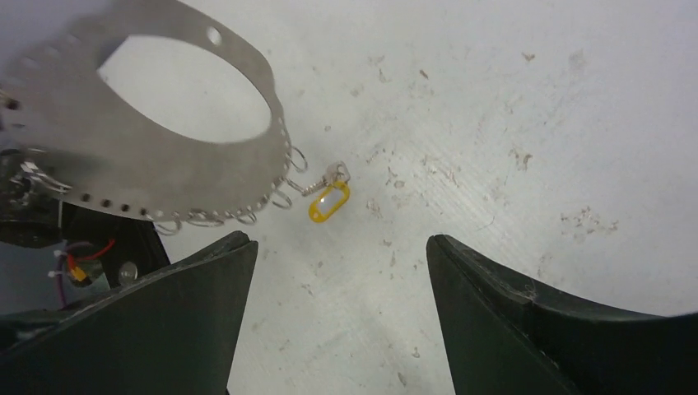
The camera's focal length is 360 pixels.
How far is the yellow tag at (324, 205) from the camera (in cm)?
36.0
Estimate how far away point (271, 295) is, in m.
0.356
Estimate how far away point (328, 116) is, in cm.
37.7
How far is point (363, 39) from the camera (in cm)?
38.3
